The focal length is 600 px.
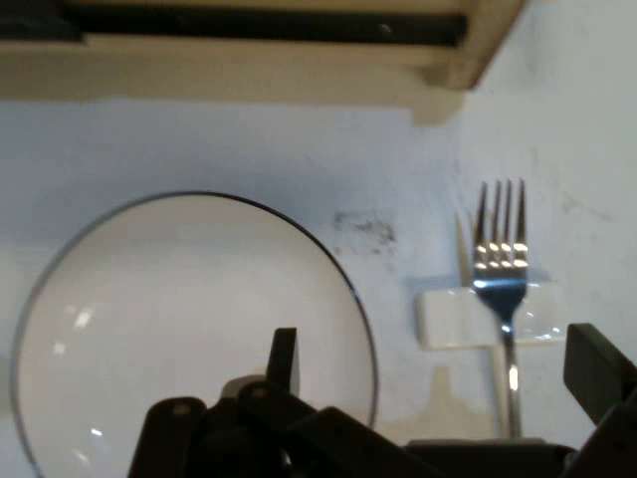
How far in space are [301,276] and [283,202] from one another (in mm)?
44

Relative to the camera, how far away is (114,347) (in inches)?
12.73

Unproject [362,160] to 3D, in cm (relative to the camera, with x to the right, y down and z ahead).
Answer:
(2.4, -4.3, 33.3)

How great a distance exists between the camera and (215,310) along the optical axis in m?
0.324

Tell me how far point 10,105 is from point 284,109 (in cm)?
15.6

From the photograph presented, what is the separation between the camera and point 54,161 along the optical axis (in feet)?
1.116

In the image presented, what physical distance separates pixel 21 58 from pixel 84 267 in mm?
130

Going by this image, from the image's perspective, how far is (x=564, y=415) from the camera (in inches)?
12.24

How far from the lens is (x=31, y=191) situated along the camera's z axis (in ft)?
1.111

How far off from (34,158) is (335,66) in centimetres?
17.7

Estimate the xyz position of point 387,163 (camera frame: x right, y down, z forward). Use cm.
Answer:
(3.8, -4.1, 33.2)

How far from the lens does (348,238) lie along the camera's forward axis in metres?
0.327

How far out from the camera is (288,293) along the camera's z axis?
1.043ft

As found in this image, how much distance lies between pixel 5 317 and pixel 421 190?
23.6 cm

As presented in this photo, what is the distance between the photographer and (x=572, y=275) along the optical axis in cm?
32.0

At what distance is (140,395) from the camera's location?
0.320m

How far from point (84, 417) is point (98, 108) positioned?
17.0 centimetres

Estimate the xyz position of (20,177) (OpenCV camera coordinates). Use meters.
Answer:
(-0.167, -0.034, 0.340)
